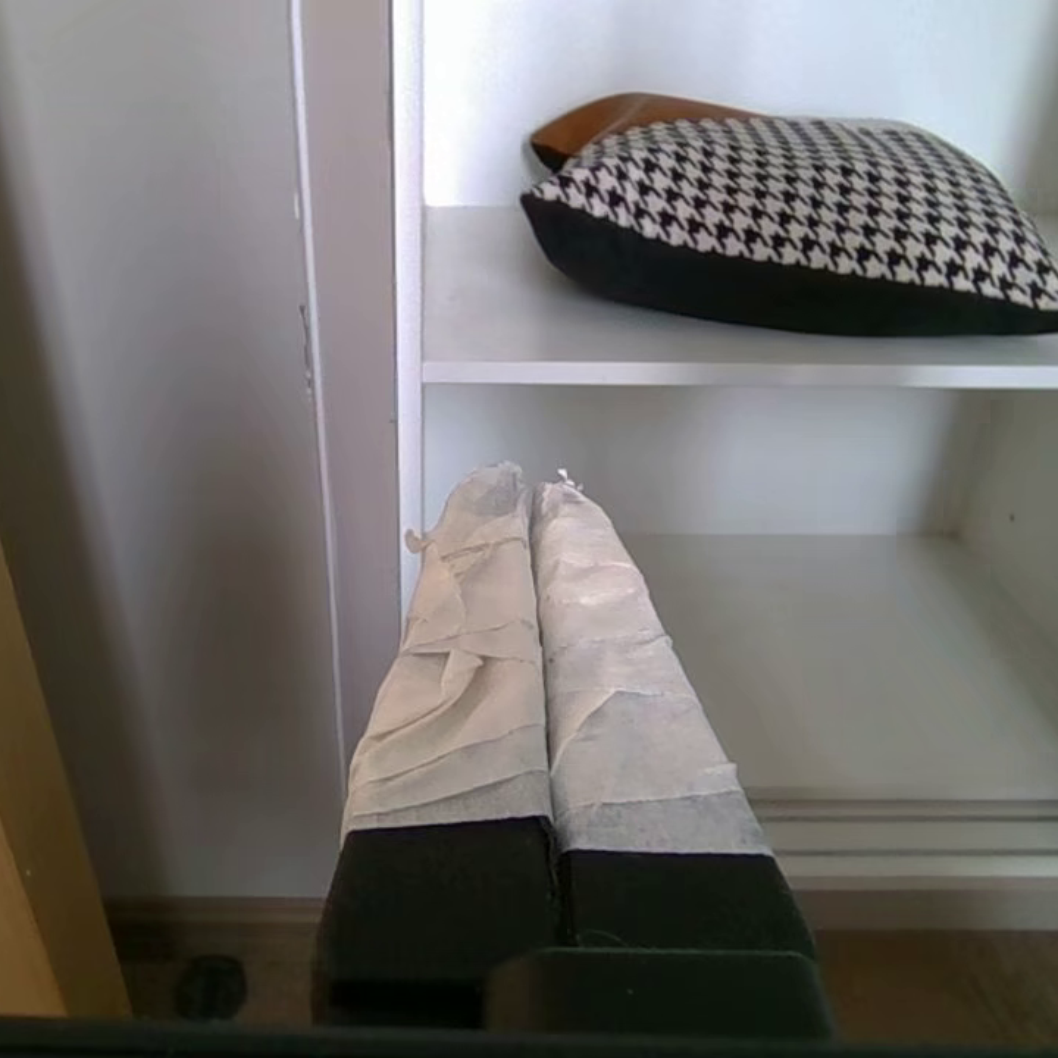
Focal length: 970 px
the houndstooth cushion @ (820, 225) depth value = 0.705 metres
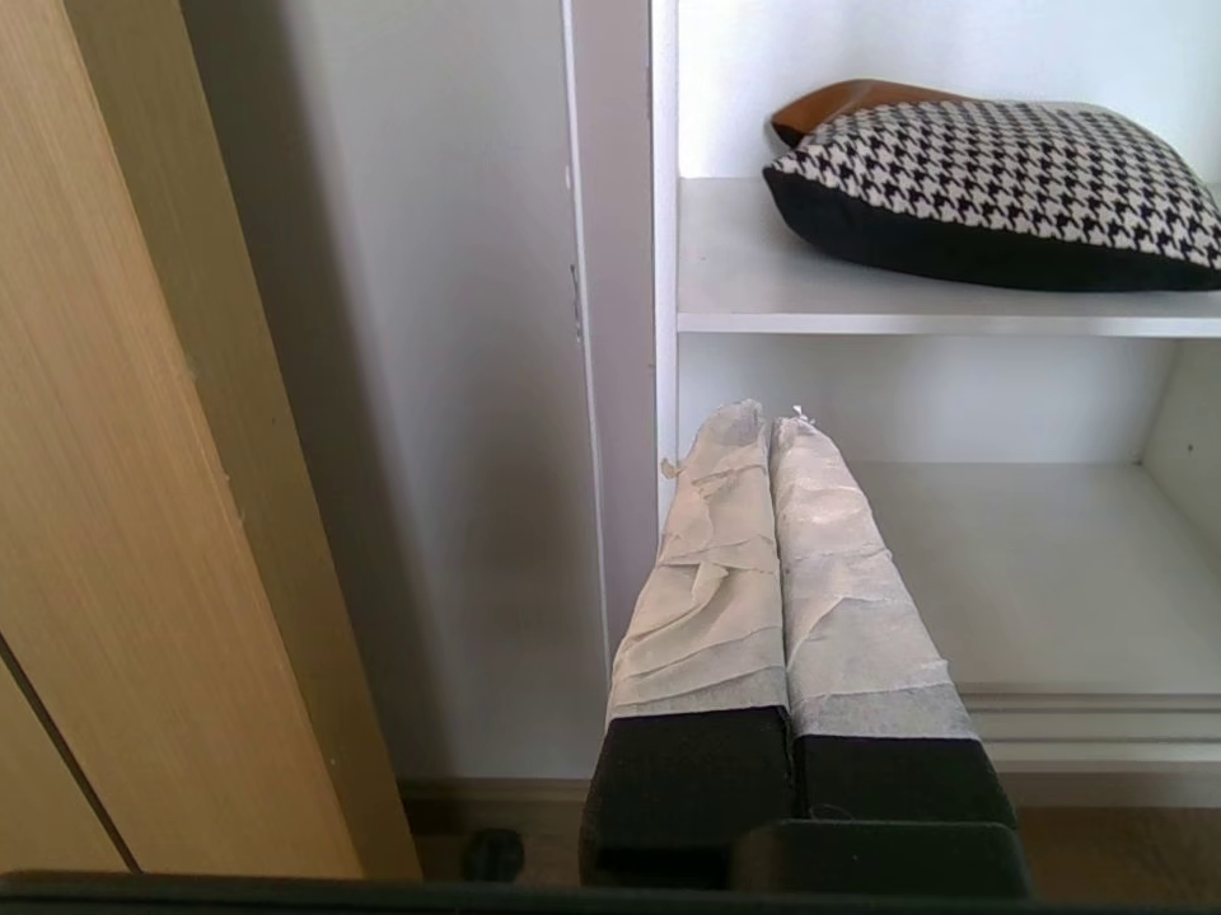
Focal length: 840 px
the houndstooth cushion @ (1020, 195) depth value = 0.700 metres
